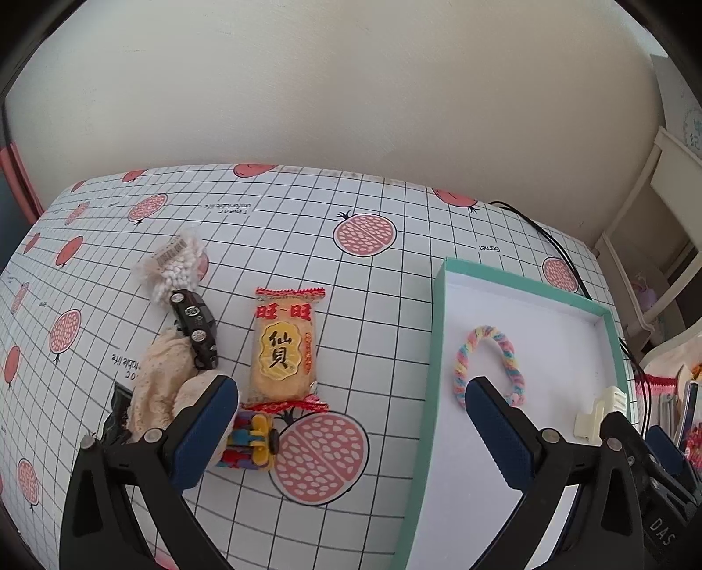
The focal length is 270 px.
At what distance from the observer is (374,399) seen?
18.2cm

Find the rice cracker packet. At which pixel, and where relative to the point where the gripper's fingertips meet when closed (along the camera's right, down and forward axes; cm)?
(283, 347), offset (-4.3, -0.5, 4.1)

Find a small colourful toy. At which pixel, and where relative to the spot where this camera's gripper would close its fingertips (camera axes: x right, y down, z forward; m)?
(250,443), offset (-0.054, 0.043, -0.004)

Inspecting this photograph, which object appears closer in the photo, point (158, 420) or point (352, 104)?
point (158, 420)

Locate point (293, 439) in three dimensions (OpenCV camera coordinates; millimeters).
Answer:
(-38, 92, 162)

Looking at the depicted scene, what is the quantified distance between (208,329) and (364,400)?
0.404 feet

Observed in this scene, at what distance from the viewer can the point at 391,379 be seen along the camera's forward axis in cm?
19.1

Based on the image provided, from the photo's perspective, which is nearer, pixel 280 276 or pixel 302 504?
pixel 302 504

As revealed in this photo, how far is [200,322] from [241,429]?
8.4 centimetres

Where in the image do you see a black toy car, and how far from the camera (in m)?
(195, 324), 0.171 m

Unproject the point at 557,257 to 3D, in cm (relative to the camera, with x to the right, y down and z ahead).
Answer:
(28.6, -6.1, 28.7)

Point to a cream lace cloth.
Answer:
[158, 386]

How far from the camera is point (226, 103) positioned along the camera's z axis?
33.1 cm

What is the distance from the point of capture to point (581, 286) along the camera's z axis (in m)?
0.253

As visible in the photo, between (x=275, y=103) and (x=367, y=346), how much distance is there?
1.295 feet

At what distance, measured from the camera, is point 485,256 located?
271mm

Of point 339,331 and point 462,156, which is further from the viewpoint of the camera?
point 462,156

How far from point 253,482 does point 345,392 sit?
93 mm

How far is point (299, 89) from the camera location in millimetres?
310

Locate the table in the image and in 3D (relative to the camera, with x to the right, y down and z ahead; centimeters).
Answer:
(395, 307), at (3.9, 0.4, 22.7)

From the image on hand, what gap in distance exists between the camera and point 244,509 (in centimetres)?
12.9

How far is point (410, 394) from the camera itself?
18.5 cm
